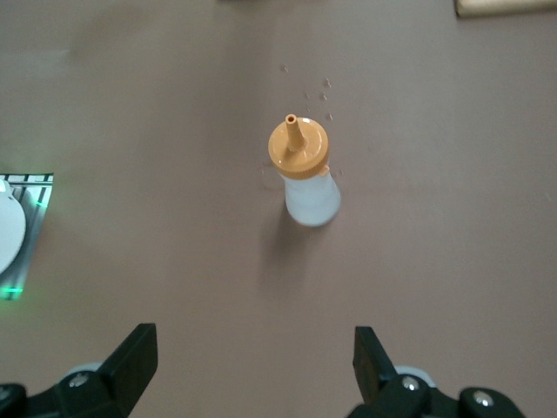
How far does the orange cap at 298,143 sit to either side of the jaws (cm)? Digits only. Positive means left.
-2.7
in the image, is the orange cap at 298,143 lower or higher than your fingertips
higher
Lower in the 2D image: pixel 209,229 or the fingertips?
the fingertips
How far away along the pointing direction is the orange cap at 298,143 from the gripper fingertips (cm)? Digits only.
13.2
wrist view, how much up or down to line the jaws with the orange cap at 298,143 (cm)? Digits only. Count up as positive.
+10.1
